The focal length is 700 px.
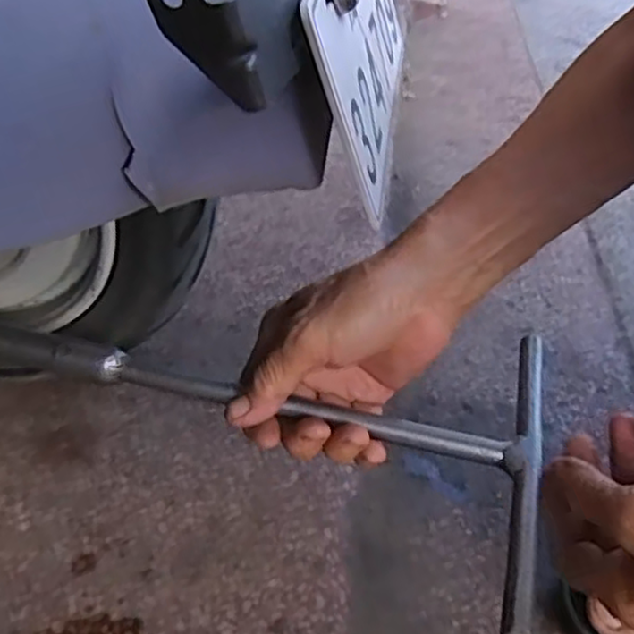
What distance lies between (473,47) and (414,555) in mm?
955

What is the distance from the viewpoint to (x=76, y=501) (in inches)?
15.84

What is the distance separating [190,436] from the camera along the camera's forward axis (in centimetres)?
44.1

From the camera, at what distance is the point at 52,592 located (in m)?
0.36

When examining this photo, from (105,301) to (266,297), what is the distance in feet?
0.52

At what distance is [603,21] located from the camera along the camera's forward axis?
128.6 centimetres

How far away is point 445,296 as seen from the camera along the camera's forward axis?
34.1 centimetres

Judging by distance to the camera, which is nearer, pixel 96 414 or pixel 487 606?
pixel 487 606

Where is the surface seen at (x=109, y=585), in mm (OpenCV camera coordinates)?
(-106, 137, 363)

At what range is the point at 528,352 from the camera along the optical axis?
0.40 metres

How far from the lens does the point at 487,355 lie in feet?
1.77

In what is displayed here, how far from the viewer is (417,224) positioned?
1.125 feet

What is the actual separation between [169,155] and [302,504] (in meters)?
0.23

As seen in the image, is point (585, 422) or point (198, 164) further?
point (585, 422)

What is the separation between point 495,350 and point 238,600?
0.28m

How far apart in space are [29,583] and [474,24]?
1170mm

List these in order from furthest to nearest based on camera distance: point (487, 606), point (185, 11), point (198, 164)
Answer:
point (487, 606)
point (198, 164)
point (185, 11)

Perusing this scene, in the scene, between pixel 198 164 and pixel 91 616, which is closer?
pixel 198 164

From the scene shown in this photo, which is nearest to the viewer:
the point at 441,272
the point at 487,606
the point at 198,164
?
the point at 198,164

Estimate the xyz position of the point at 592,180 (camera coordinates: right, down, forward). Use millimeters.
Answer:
(136, -67, 344)

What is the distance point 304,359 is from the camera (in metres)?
0.33

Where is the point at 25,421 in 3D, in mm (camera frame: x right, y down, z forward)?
(-185, 66, 447)

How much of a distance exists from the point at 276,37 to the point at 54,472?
30.4 cm
